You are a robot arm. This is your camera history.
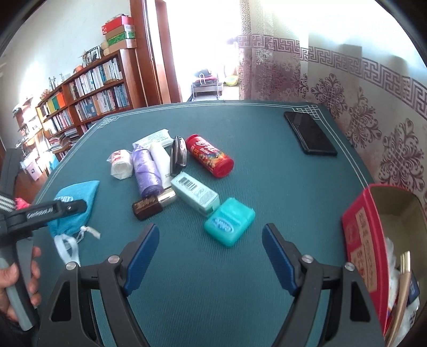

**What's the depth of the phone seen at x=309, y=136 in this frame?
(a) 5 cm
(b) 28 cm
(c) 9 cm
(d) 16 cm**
b

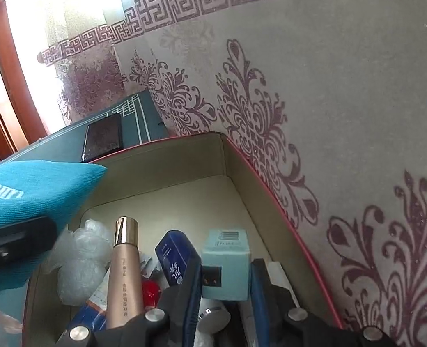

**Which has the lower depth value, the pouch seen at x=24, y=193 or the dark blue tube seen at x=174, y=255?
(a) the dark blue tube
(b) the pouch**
b

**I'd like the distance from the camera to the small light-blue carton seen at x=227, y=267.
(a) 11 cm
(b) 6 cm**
a

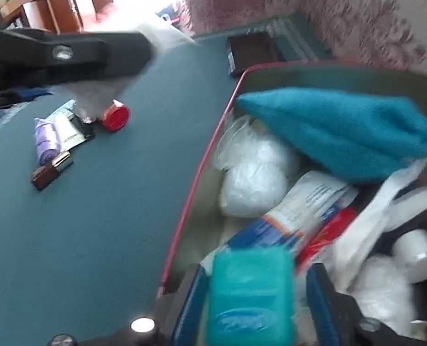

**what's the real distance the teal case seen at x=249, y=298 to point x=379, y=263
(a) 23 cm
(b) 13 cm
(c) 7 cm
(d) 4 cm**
c

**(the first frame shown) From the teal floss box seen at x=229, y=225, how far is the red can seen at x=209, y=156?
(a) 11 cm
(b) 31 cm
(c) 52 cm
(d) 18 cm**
a

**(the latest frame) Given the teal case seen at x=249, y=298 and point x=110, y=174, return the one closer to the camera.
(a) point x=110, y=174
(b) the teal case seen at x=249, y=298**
b

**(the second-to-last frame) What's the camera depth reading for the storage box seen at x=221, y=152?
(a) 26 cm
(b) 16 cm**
a

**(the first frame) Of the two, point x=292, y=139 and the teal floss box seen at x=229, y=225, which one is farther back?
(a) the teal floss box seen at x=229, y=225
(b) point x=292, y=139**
b

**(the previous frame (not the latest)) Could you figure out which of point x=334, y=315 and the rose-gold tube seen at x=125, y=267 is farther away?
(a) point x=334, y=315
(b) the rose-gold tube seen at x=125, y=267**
b

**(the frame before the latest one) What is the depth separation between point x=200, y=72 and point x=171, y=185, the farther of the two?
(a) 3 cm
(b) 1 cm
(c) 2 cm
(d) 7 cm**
d

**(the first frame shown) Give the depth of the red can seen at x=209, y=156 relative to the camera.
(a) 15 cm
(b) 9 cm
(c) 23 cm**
c

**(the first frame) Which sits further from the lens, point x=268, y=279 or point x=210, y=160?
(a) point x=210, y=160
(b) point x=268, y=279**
a

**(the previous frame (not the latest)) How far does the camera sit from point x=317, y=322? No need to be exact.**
7 cm.

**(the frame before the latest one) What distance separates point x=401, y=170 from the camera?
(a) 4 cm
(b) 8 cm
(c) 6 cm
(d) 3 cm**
c

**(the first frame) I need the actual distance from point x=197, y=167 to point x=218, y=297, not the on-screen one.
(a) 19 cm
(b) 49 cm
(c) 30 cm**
a

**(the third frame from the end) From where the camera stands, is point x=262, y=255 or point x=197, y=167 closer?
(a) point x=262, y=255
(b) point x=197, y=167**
a

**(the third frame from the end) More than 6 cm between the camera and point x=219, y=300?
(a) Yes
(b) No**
a

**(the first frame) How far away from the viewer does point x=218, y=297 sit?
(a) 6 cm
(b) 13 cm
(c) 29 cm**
b

